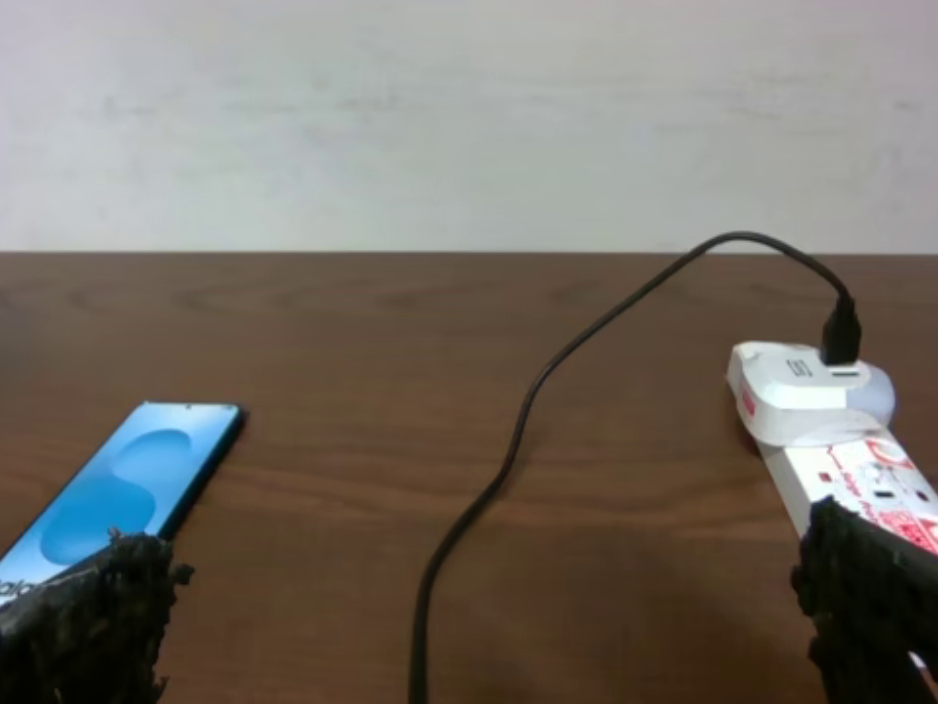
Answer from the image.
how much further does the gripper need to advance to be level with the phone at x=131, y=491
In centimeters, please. about 20cm
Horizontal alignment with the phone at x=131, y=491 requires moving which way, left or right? left
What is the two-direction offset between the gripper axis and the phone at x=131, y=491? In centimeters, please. 18cm left and 14cm down
